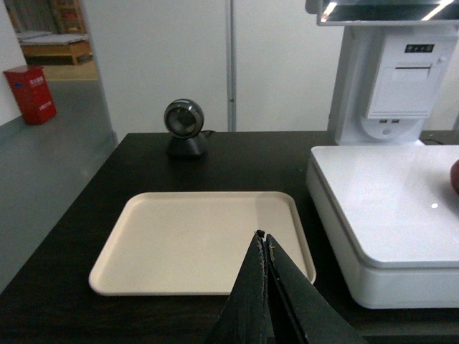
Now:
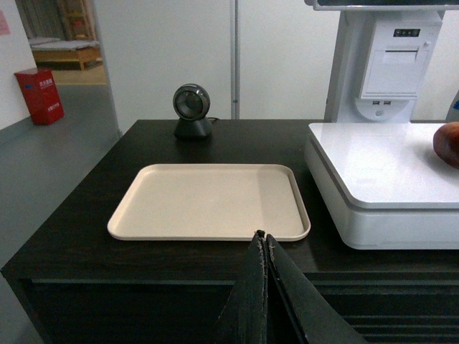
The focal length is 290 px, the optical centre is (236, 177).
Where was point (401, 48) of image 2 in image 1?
[412, 64]
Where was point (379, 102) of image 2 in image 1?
[386, 121]
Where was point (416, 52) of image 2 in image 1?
[429, 69]
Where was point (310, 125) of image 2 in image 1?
[313, 150]
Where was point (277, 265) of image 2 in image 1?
on the gripper
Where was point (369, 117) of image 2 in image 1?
[376, 135]
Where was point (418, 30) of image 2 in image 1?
[432, 45]
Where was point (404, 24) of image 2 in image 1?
[417, 39]
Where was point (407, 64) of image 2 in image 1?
[419, 81]
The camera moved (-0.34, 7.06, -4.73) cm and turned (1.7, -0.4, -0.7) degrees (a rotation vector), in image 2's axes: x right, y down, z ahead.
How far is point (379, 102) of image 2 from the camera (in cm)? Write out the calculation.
Same point in image 1: (386, 121)
Lens distortion: small
Without the rotation = (386, 121) rotated by (-1.7, 0.4, 0.7) degrees = (388, 132)
Parallax in y = 132 - 102 = 30 px
Pixels from centre = 132 - 177 = -45 px
Depth = (focal length * move down - pixels from centre * move ahead) / parallax = (290 * 7.06 - (-45) * (-4.73)) / 30 = (2047.4 - 212.85) / 30 = 1834.55 / 30 = 61.2 cm
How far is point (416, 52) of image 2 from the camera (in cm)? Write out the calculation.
Same point in image 1: (429, 69)
Lens distortion: small
Without the rotation = (429, 69) rotated by (-1.7, 0.4, 0.7) degrees = (431, 81)
Parallax in y = 81 - 52 = 29 px
Pixels from centre = 81 - 177 = -96 px
Depth = (focal length * move down - pixels from centre * move ahead) / parallax = (290 * 7.06 - (-96) * (-4.73)) / 29 = (2047.4 - 454.08) / 29 = 1593.32 / 29 = 54.9 cm
